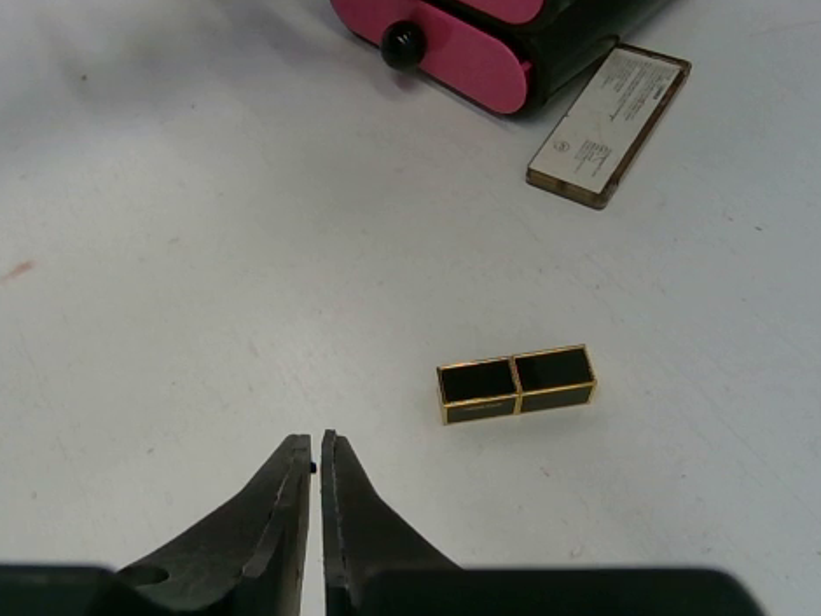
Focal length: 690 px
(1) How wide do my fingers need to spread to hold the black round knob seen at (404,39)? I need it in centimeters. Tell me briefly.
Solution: The black round knob seen at (404,39) is roughly 2.8 cm across.
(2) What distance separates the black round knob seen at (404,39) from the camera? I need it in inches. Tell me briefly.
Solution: The z-distance from the camera to the black round knob seen at (404,39) is 17.1 in.
